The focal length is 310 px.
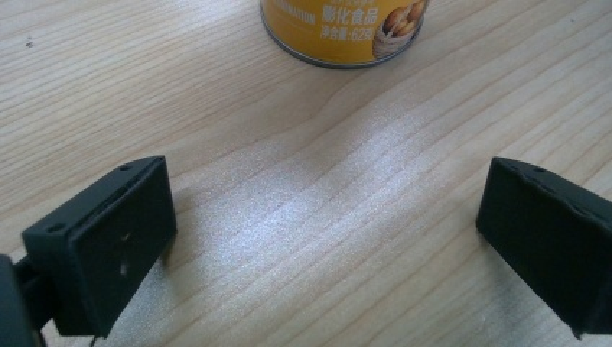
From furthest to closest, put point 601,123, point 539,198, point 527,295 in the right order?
1. point 601,123
2. point 527,295
3. point 539,198

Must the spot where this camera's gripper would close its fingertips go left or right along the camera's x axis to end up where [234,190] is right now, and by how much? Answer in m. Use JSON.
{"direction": "left", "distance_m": 0.033}

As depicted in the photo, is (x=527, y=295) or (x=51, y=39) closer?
(x=527, y=295)

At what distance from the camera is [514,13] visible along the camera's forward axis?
0.134 metres

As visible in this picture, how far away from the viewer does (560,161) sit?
0.107m

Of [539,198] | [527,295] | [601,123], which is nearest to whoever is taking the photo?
[539,198]

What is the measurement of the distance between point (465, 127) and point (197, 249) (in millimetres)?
100

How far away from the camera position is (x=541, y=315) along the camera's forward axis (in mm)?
88

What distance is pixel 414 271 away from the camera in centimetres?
9.3

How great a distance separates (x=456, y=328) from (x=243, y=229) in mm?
67

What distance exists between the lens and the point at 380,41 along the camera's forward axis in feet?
0.369

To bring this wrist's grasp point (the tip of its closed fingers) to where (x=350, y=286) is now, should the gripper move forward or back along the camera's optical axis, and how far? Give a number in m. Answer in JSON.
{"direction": "back", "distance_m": 0.021}

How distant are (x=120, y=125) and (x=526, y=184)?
12.2cm

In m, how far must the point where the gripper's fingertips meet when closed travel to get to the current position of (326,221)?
0.019

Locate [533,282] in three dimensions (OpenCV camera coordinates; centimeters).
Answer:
(4.8, 2.3, 6.6)

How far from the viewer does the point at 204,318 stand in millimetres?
87

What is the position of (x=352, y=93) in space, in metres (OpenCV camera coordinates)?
(0.017, -0.030, 0.117)

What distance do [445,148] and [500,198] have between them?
37 millimetres

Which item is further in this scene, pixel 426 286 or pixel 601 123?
pixel 601 123

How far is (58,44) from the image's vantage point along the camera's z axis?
4.86 inches

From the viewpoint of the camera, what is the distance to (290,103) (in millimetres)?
115

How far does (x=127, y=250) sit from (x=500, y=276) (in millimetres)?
100

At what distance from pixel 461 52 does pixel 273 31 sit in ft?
0.248

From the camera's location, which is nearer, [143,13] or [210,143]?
[210,143]

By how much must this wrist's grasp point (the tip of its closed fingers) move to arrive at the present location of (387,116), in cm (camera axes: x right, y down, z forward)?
(2.0, -2.3, 0.2)

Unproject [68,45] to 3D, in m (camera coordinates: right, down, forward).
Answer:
(-0.094, -0.051, 0.123)

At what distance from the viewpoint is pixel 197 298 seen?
3.50 inches
